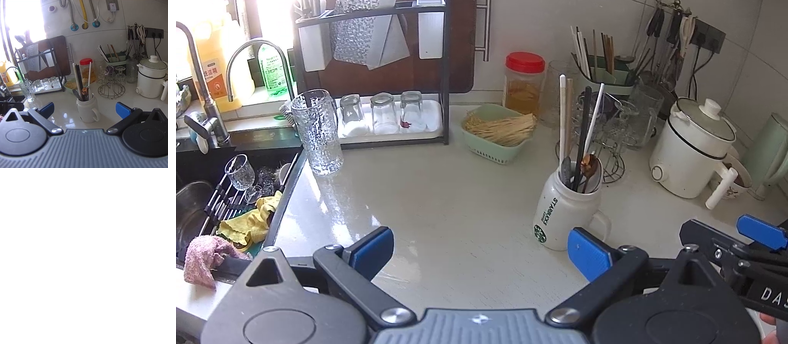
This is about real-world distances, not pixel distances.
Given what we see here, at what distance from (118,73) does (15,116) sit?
1.911 ft

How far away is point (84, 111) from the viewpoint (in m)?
0.38

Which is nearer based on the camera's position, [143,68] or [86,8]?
[143,68]

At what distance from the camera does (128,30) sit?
54.8 cm

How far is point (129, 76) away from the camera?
1.781 feet

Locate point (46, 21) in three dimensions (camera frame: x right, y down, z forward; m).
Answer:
(-0.285, -0.471, 0.568)

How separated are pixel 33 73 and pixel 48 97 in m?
0.25

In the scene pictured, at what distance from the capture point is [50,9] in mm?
503

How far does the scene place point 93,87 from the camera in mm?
662

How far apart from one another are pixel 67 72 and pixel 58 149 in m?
0.68

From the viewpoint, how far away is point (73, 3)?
0.50 metres

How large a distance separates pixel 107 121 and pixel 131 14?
76.8cm

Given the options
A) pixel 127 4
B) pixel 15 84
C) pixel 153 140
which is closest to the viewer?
pixel 153 140

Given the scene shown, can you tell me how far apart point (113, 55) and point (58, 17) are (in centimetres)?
50.4

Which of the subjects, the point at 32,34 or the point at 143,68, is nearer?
the point at 143,68

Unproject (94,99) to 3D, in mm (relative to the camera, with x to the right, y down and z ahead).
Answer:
(43, 63, 374)

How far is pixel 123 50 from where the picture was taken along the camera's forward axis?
0.68m

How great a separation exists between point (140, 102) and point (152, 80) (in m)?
0.14

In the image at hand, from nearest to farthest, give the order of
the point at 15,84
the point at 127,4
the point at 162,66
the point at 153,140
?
1. the point at 153,140
2. the point at 162,66
3. the point at 127,4
4. the point at 15,84

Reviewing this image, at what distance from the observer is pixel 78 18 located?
0.57 m

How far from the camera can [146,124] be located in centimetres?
5.4

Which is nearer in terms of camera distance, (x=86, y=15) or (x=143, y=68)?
(x=143, y=68)

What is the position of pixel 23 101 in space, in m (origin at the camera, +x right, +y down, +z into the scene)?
(-0.476, 0.147, 0.632)
